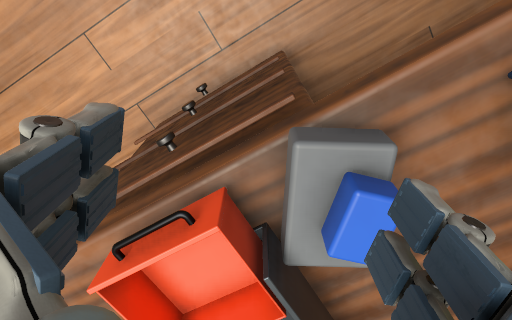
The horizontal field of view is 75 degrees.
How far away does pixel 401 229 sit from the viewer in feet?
0.452

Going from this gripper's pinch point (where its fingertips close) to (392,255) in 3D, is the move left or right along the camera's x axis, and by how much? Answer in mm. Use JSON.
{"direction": "right", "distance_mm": 57}

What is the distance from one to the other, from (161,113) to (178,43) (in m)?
0.260

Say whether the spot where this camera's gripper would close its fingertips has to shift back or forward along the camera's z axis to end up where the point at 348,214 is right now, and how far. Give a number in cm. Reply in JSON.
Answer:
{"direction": "forward", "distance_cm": 19.8}

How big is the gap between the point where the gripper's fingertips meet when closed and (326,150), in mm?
236

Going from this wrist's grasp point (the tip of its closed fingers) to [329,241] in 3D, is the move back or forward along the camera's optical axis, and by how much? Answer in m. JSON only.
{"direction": "forward", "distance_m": 0.225}

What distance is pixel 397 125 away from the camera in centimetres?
42.0

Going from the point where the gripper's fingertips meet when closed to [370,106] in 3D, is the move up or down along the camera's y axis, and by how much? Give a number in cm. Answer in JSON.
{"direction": "up", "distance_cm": 8.0}

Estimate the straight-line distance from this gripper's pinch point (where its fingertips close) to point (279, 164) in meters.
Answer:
0.297

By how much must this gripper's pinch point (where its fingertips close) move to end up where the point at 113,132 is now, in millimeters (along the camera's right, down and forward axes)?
(-55, -24, -21)

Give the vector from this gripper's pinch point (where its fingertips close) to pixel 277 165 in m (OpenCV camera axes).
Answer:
(0.029, -0.007, 0.296)

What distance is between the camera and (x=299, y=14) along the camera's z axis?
1.081 m

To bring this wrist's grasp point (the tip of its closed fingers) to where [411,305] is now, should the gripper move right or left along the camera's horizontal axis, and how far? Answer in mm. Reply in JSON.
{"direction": "right", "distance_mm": 56}

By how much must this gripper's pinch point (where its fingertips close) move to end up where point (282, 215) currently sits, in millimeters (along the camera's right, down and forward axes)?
(37, 64, 319)

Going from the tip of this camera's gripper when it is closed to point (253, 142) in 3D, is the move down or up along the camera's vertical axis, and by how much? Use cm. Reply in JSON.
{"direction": "up", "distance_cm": 3.8}

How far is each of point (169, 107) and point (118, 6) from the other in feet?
1.178

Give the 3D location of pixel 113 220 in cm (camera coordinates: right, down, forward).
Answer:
(-21.6, 9.2, 50.4)

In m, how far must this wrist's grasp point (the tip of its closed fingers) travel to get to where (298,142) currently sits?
0.229

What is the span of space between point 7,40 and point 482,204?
140.9 cm

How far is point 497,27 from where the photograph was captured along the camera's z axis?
0.371 m
